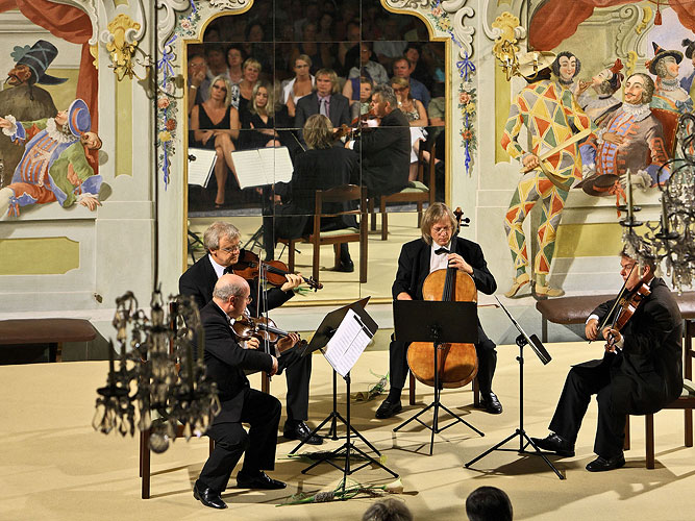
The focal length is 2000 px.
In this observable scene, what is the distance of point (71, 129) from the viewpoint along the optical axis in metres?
15.9

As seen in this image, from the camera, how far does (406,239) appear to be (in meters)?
16.9

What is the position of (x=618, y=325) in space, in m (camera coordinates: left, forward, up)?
(-1.43, 10.55, -0.34)

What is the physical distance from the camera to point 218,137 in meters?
16.3

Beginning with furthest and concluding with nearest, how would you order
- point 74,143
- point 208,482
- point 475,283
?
point 74,143
point 475,283
point 208,482

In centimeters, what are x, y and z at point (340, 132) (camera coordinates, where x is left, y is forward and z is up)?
(6, 1666, 106)

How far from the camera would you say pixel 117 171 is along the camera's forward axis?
632 inches

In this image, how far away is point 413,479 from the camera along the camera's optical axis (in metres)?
10.5

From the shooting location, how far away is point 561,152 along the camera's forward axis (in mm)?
16854

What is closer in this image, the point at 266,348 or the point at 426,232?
the point at 266,348

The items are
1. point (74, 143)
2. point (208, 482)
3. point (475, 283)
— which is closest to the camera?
point (208, 482)

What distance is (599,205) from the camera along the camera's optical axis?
17.2 meters

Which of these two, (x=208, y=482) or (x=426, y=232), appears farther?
(x=426, y=232)

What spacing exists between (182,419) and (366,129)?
9818 millimetres

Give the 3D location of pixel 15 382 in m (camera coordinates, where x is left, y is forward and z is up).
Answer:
(2.42, 14.56, -0.89)

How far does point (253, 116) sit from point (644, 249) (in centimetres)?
800

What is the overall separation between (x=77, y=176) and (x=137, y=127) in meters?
0.62

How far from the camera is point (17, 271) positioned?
15938mm

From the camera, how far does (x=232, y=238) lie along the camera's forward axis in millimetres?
11332

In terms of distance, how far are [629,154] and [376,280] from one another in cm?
243

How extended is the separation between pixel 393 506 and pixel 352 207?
10616mm

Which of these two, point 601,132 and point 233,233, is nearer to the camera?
point 233,233

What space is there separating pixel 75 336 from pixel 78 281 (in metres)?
0.96
